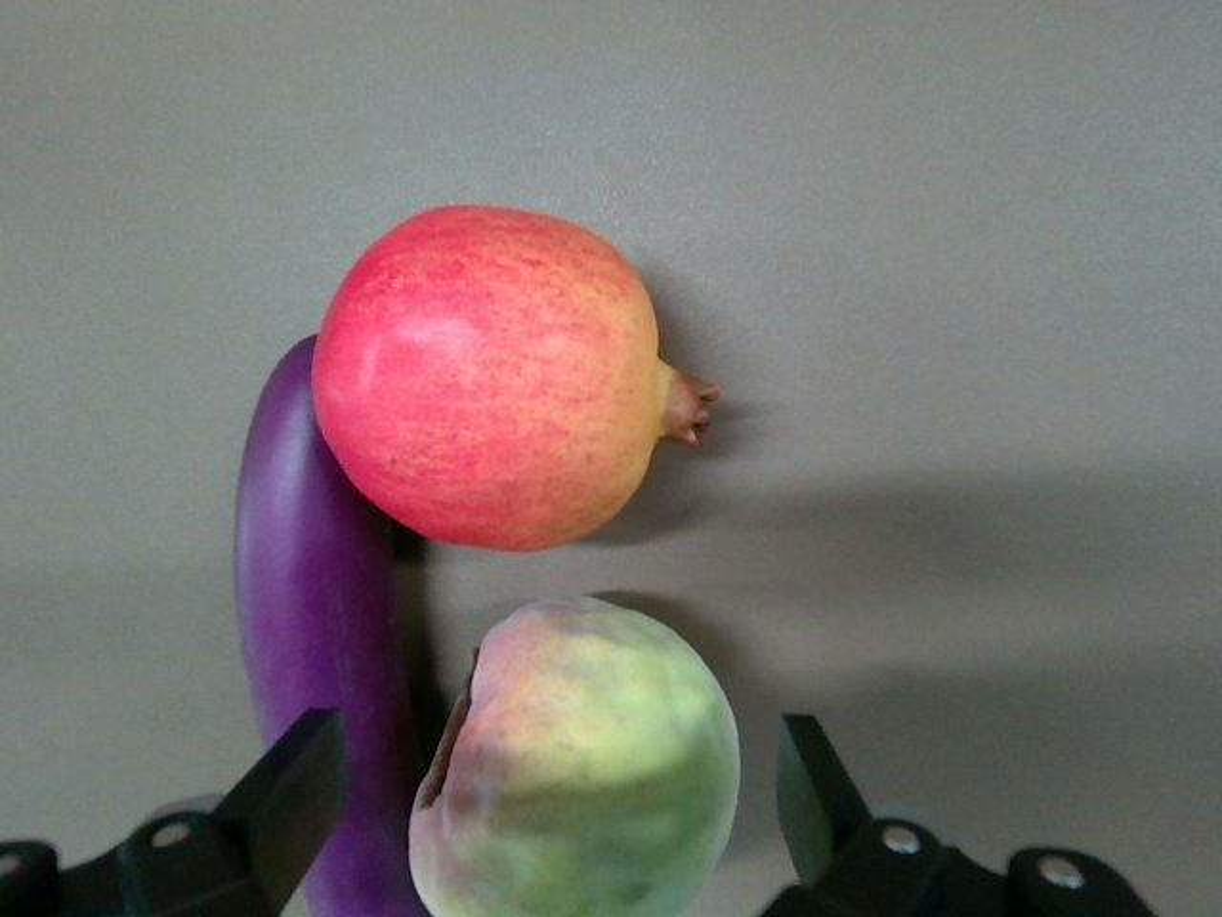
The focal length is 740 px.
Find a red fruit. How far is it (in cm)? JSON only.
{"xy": [495, 373], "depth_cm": 13.8}
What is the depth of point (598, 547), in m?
0.208
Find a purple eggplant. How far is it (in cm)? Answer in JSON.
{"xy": [316, 574], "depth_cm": 18.0}
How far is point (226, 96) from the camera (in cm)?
21.5
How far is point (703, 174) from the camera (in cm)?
19.5
